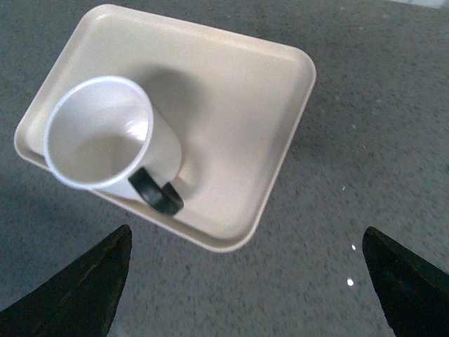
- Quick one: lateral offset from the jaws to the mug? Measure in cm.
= 11.6 to the left
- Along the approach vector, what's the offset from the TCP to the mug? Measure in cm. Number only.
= 16.3
